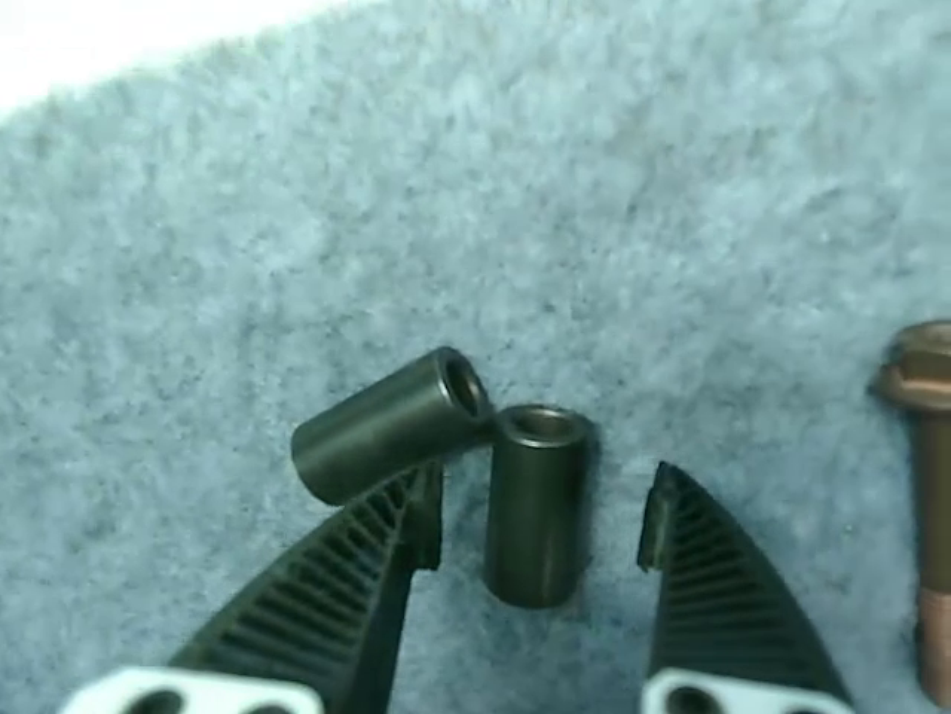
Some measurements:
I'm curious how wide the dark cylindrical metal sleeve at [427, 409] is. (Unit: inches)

about 0.6 inches

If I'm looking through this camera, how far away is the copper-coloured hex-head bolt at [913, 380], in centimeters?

about 10.3 centimeters

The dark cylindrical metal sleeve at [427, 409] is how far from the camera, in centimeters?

about 11.5 centimeters

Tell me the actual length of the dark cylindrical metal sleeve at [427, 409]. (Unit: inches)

about 1.5 inches

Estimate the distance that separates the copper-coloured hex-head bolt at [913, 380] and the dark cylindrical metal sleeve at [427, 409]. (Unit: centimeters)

about 7.7 centimeters

